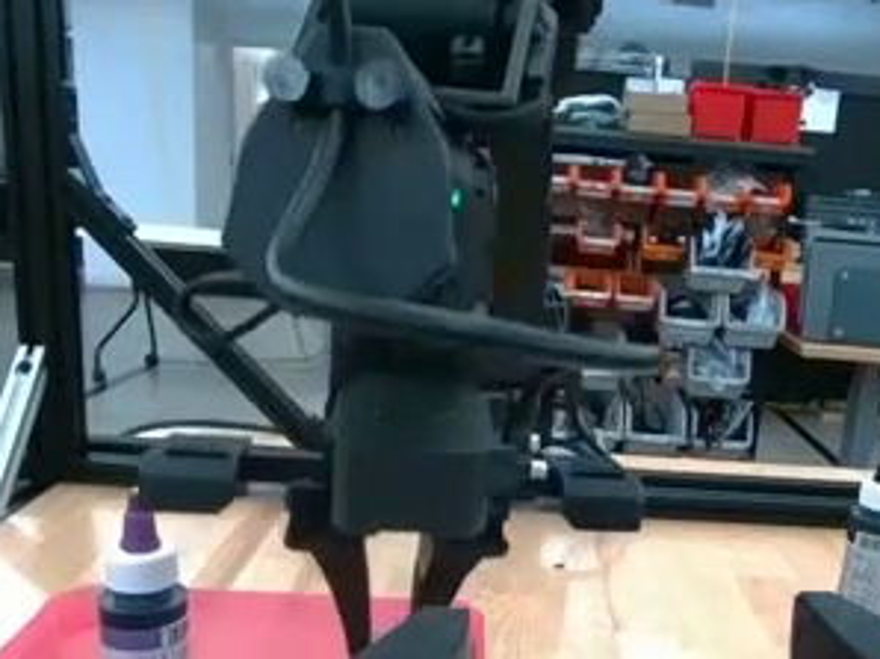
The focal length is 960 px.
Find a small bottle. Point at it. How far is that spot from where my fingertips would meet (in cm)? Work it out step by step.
Where the fingertips would meet: at (631, 626), depth ~ 10.9 cm
Small bottle: at (143, 598), depth ~ 38.0 cm
Ahead = object depth - fingertip depth = 38.0 - 10.9 = 27.1 cm
Right of the fingertips ~ -16.8 cm
Down from the fingertips ~ 3.5 cm
Total distance = sqrt(ahead**2 + right**2 + down**2) = sqrt(27.1**2 + (-16.8)**2 + 3.5**2) = 32.1 cm
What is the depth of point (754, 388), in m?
2.209
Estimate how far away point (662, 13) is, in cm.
415.3
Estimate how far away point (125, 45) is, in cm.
429.2
